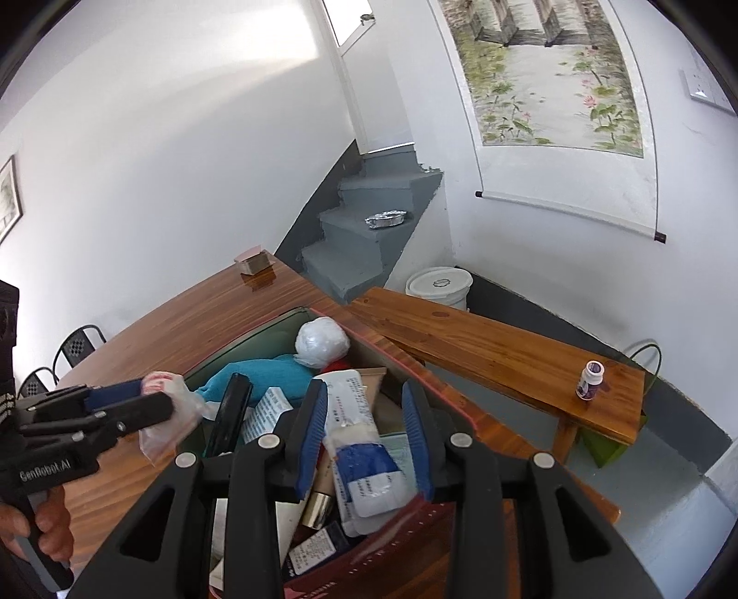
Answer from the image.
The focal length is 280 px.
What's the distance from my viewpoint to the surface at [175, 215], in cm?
Roughly 153.8cm from the viewpoint.
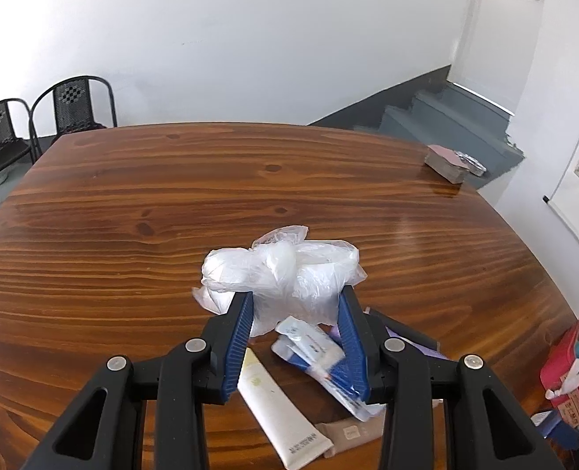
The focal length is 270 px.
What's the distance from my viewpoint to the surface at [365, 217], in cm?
Roughly 36.9cm from the viewpoint.
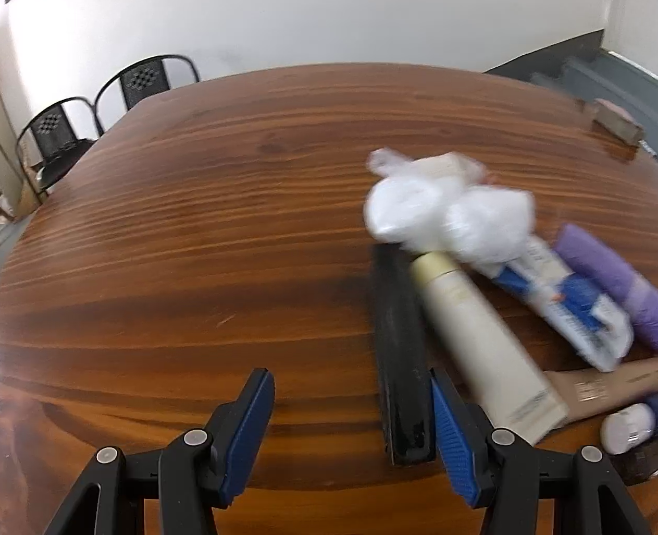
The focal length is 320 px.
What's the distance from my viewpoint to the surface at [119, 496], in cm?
Roughly 4.8cm from the viewpoint.
